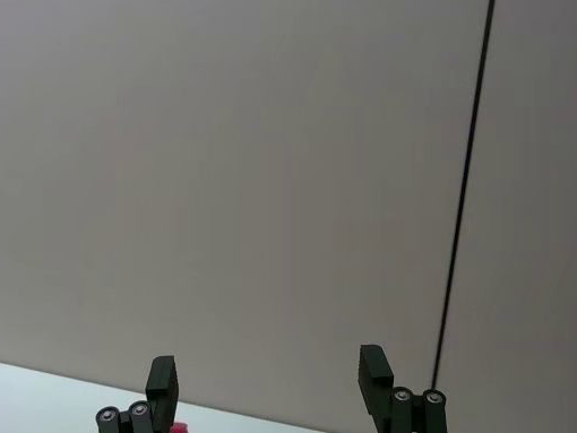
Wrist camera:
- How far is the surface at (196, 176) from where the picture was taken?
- 50.5 centimetres.
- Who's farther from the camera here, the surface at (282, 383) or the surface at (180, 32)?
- The surface at (282, 383).
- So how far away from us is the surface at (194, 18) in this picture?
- 46.5 centimetres.
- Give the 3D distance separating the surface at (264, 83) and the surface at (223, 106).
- 5.1 centimetres.
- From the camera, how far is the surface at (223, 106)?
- 48.1 centimetres.
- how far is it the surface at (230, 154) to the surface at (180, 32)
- 13.8 centimetres.
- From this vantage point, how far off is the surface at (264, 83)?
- 46.7 centimetres.
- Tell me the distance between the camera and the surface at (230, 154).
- 49.1 centimetres.
